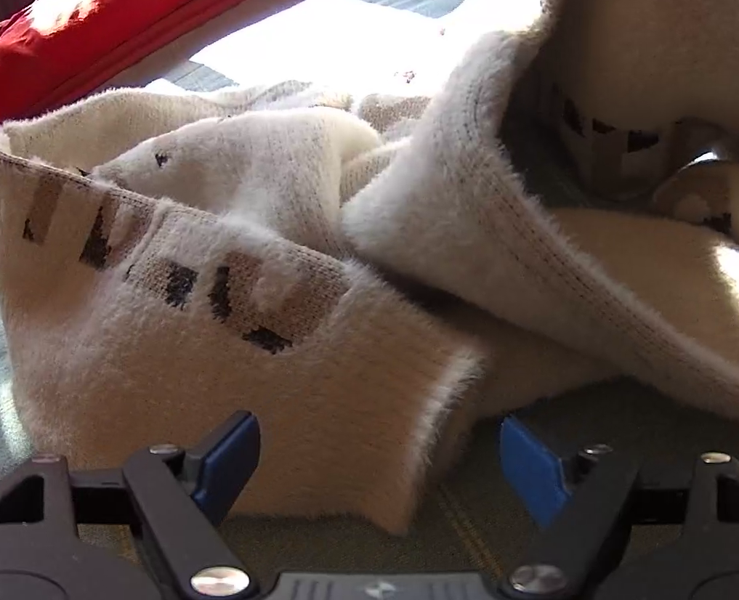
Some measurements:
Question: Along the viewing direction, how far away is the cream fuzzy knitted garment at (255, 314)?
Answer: Approximately 21.4 cm.

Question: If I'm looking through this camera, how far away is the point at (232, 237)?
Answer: Approximately 22.6 cm.

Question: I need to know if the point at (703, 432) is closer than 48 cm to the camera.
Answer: Yes.

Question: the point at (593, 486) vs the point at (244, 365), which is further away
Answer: The point at (244, 365).

